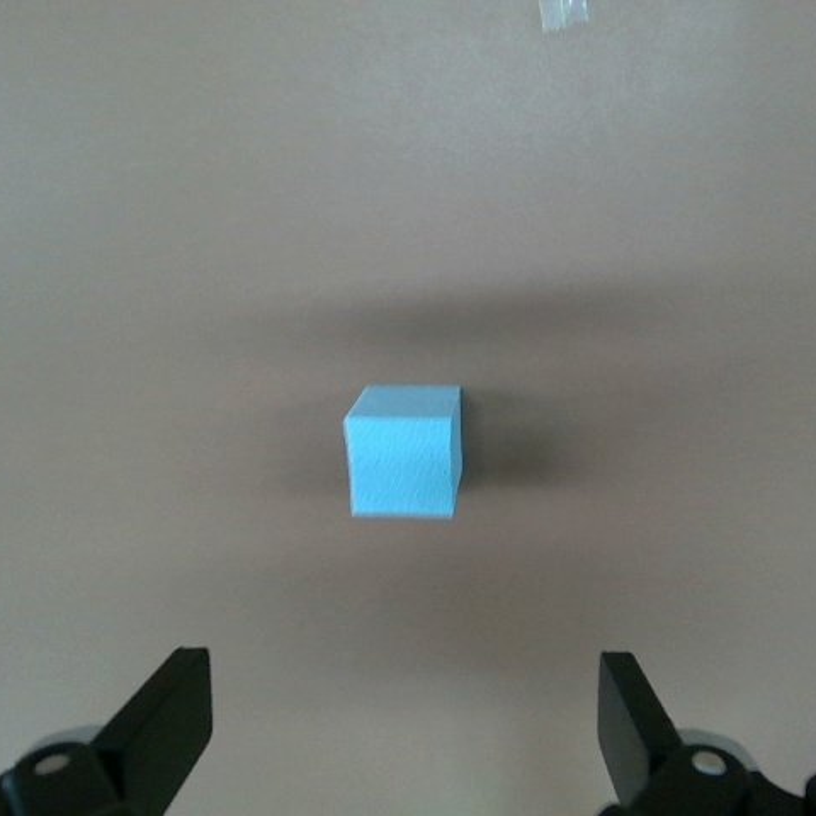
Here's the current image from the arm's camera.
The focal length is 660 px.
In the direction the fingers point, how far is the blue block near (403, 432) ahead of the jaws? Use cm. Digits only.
20.4
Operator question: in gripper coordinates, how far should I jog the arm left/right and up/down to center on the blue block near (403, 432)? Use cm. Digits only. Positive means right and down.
(-1.5, -3.5)
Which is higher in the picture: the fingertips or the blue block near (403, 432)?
the blue block near (403, 432)
